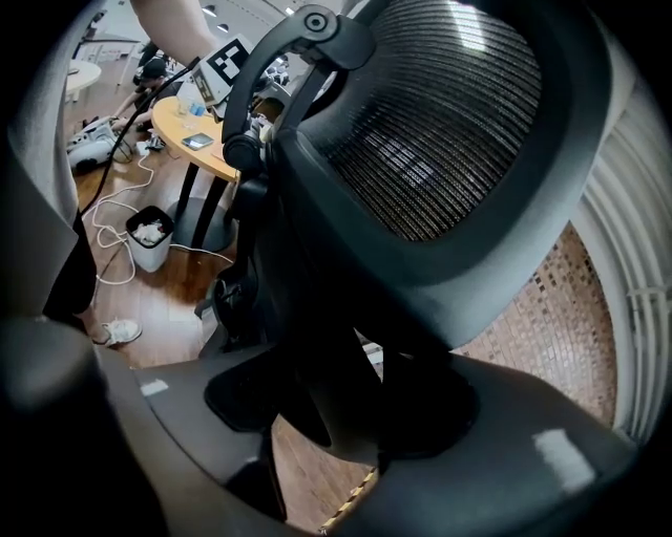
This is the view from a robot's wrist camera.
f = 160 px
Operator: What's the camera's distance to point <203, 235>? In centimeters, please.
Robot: 82.2 cm
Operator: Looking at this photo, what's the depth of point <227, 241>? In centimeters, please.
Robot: 108.1 cm
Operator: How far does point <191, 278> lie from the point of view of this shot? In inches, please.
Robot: 30.1 in
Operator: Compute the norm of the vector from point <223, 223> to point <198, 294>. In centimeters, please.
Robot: 64.2 cm
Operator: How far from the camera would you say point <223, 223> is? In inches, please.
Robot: 44.2 in
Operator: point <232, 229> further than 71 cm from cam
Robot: Yes
